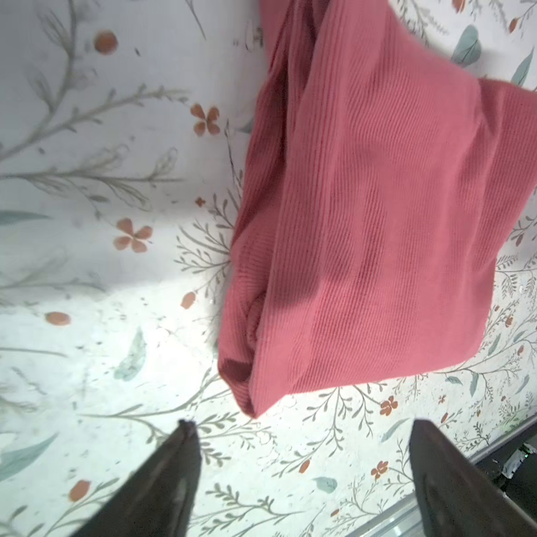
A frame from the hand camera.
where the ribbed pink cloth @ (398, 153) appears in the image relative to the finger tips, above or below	above
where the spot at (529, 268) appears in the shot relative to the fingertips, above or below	above
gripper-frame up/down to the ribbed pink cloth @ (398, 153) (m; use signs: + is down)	-0.070
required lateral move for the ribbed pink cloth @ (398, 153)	right
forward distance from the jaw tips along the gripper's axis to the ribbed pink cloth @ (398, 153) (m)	0.074
